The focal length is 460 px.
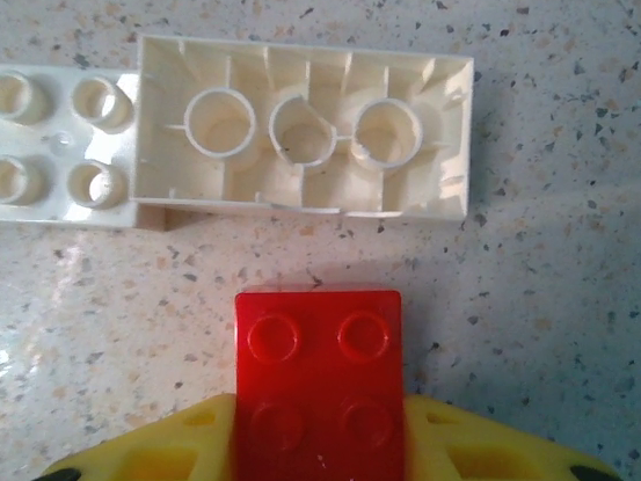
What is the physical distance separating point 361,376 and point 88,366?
0.217 feet

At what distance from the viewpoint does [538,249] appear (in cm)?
10.9

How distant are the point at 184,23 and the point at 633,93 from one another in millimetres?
110

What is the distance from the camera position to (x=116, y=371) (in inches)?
4.13

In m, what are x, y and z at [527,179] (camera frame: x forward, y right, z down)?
(0.110, 0.050, -0.015)

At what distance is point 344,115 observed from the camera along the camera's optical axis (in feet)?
0.32

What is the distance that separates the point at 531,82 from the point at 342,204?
57 millimetres

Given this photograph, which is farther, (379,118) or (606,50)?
(606,50)

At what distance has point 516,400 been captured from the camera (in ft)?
0.35

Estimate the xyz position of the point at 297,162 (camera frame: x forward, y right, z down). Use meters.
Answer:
(0.098, -0.005, -0.017)

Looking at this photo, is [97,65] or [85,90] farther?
[97,65]

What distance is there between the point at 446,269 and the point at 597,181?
0.04 m

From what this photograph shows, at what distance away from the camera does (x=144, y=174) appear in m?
0.09

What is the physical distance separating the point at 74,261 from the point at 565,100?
0.12 m

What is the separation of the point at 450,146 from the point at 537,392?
2.52 inches

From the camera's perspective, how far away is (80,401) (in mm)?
104

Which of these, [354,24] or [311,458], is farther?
[354,24]

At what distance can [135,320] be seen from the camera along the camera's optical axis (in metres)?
0.11

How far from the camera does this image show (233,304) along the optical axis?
0.11 meters

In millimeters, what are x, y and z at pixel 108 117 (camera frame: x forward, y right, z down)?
(84, -40, -23)

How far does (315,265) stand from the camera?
0.352ft
